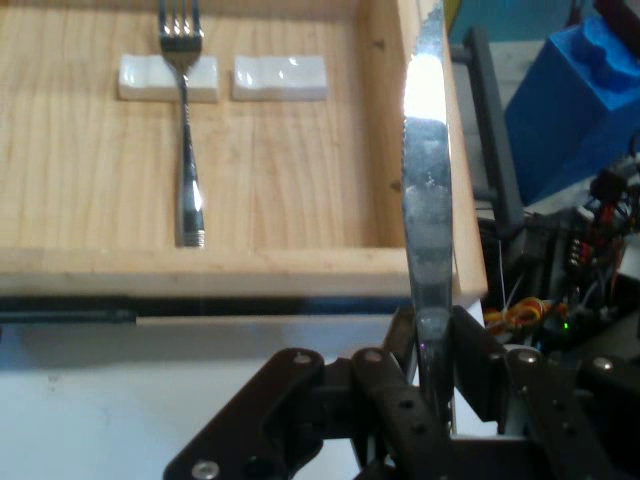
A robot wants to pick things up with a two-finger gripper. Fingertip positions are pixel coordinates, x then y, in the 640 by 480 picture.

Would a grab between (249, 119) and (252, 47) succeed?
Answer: Yes

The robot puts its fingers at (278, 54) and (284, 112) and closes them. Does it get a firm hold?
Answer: Yes

